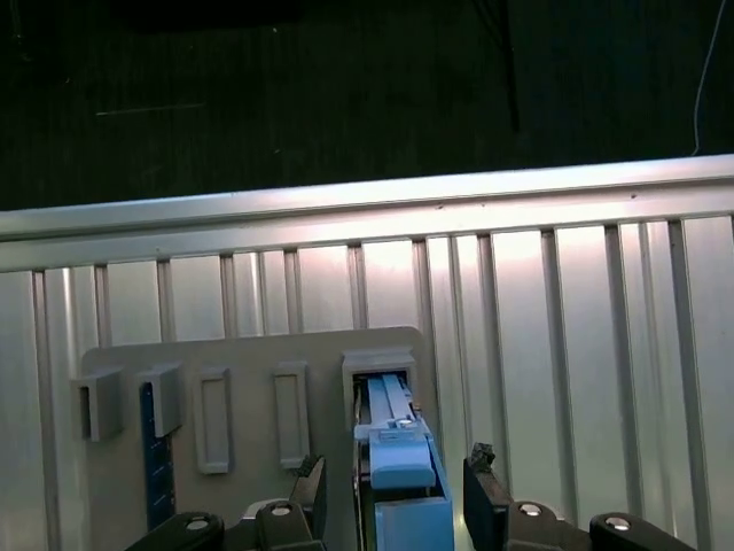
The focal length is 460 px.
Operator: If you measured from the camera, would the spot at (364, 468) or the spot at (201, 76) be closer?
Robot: the spot at (364, 468)
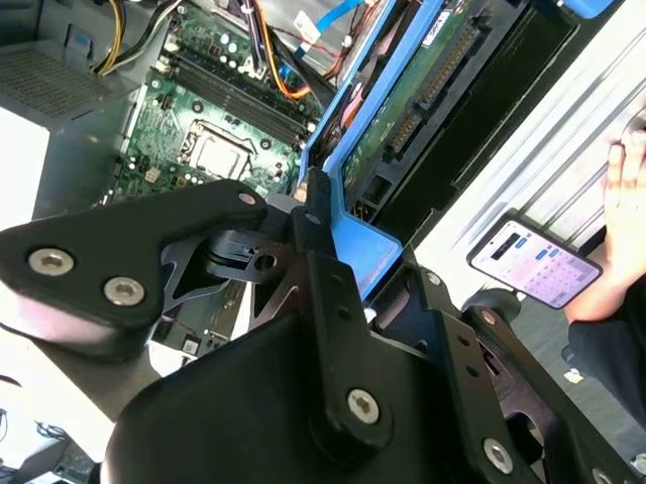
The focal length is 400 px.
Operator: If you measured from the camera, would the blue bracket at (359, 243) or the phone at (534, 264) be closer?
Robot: the blue bracket
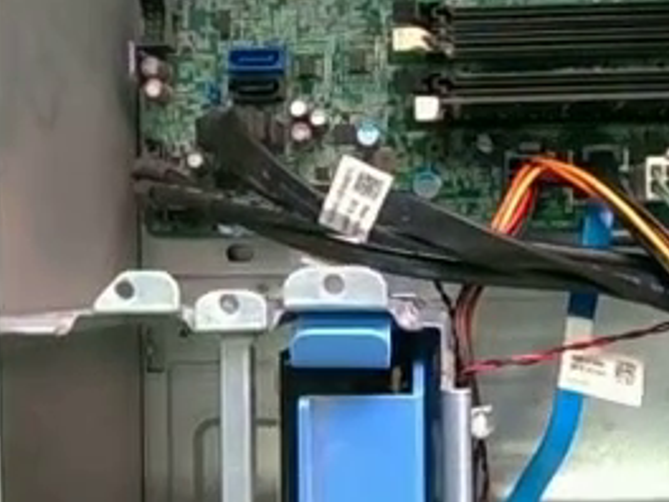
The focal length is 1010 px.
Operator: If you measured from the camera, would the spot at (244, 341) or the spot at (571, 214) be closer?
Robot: the spot at (244, 341)
